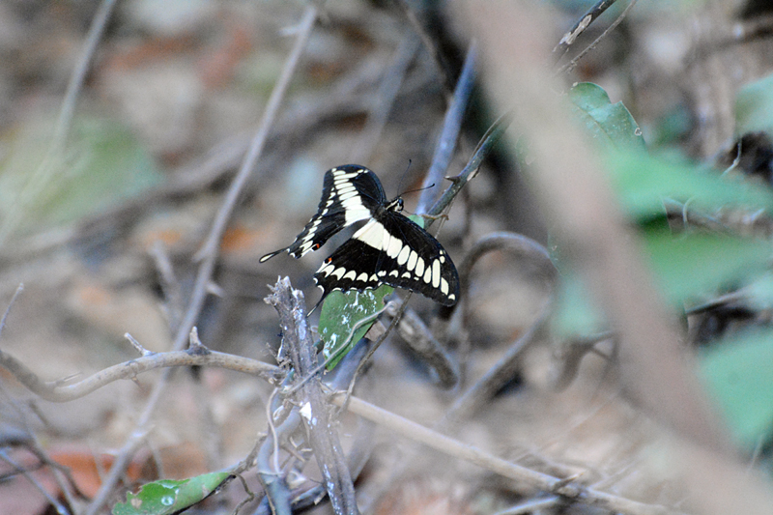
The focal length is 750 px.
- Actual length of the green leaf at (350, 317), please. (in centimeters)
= 7.3
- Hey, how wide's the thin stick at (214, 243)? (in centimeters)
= 0.9
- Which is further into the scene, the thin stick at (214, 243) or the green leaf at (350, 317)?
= thin stick
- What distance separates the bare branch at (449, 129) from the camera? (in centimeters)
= 41.6
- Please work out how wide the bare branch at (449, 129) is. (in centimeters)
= 0.8
